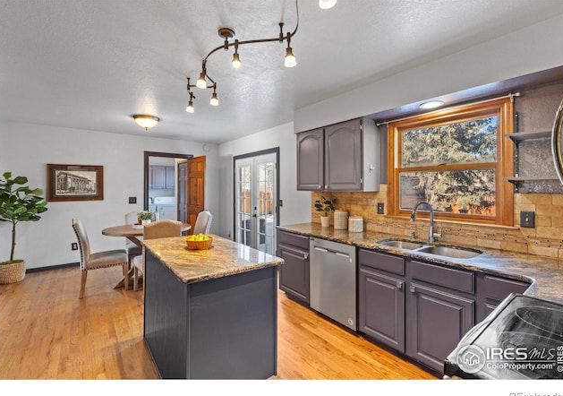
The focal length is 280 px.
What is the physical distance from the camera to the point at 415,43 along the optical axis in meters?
1.97

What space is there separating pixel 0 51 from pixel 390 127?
337cm

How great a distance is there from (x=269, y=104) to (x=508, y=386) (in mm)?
3228

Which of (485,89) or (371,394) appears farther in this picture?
(485,89)

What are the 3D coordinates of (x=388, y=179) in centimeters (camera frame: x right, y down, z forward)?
(113, -19, 295)

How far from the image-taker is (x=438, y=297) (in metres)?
1.96

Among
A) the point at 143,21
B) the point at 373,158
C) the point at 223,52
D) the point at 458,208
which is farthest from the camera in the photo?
the point at 373,158

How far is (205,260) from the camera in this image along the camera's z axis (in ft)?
6.13

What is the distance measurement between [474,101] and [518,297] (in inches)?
67.4

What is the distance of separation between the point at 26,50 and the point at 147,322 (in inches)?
91.7

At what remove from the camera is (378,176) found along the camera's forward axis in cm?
301

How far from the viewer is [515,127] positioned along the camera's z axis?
2071 millimetres

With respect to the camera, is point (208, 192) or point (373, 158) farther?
point (208, 192)

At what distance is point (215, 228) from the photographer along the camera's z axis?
6283 mm

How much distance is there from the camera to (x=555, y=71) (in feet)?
5.66

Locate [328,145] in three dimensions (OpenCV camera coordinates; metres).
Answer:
(0.54, -0.60, 3.19)

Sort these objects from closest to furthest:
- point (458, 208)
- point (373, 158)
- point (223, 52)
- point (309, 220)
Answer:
point (223, 52) → point (458, 208) → point (373, 158) → point (309, 220)

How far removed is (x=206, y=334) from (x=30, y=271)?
4.44 meters

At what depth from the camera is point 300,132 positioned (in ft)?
11.7

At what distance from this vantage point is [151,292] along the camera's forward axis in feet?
7.36

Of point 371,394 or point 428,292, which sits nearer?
point 371,394

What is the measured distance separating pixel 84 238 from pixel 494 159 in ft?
14.0

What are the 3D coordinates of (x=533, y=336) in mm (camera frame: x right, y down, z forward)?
(795, 436, 876)
